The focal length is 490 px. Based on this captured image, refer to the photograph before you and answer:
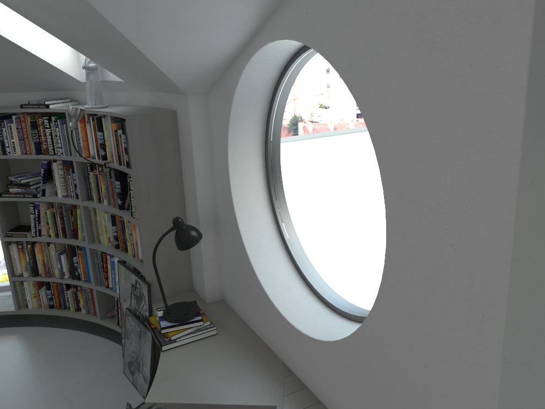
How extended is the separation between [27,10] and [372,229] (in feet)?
59.2

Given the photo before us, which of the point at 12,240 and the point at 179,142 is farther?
the point at 12,240

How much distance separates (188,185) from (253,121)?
2.42 feet

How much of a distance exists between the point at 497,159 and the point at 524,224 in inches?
7.7

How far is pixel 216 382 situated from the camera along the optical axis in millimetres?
2670

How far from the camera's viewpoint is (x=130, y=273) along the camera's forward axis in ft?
12.2

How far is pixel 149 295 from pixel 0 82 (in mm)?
2348

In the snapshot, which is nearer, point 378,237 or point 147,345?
point 147,345

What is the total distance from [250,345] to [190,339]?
38 cm

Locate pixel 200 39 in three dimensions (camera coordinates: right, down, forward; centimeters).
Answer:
(-35, -79, 232)

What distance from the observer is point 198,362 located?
9.38 feet

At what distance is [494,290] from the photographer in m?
1.41

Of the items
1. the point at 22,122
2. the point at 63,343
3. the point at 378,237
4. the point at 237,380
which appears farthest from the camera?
the point at 378,237

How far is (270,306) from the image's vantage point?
2.84m

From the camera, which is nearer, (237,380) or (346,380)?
(346,380)

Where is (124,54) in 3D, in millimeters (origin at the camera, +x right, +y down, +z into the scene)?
(-805, -818, 2621)

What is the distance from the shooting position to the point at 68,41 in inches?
124

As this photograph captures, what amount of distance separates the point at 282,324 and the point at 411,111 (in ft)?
5.18

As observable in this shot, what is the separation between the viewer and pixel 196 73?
274 cm

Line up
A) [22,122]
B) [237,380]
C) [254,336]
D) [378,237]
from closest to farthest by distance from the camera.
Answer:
[237,380] < [254,336] < [22,122] < [378,237]

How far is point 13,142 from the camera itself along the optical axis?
4148 mm

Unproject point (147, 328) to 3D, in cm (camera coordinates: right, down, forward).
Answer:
(-90, 89, 352)

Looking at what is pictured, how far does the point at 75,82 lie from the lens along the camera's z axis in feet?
13.2
